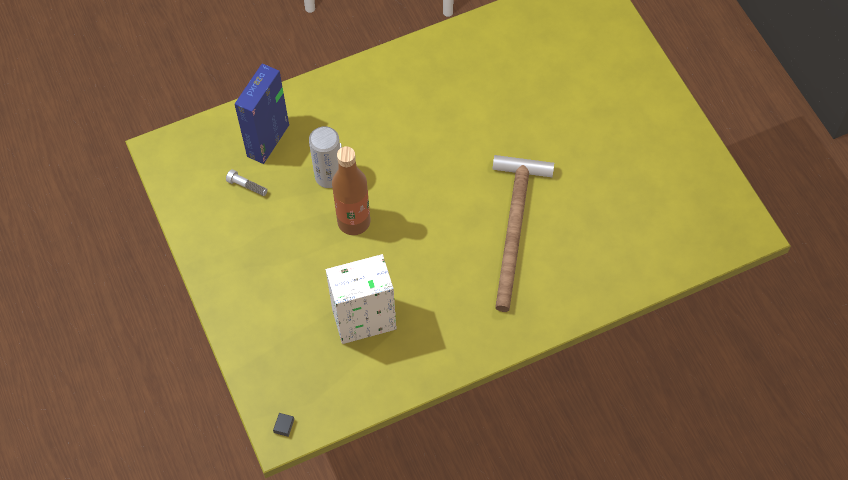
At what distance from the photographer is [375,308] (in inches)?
91.36

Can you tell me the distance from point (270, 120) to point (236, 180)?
0.418 ft

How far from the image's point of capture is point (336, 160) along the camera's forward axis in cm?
247.7

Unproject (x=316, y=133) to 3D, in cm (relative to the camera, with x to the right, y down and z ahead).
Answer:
(-18.8, -18.7, 244.9)

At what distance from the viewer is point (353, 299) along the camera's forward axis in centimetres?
226.7

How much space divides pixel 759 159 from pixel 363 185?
1.567 meters

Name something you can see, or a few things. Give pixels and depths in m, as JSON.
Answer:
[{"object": "box", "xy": [262, 113], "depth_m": 2.467}, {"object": "bottle", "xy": [350, 194], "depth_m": 2.380}]

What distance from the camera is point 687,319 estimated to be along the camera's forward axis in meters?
3.404

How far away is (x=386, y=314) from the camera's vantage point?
235.4 cm

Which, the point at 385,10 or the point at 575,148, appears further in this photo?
the point at 385,10

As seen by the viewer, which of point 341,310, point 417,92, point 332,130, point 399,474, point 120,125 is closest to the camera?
point 341,310

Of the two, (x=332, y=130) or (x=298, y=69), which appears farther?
(x=298, y=69)

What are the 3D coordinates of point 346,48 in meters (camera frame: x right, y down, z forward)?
(-0.210, -0.519, 3.789)

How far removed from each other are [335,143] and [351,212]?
124 mm

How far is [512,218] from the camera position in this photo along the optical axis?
249.1 centimetres

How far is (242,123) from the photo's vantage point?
247.6cm

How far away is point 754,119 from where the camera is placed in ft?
12.035

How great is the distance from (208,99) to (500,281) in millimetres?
1528
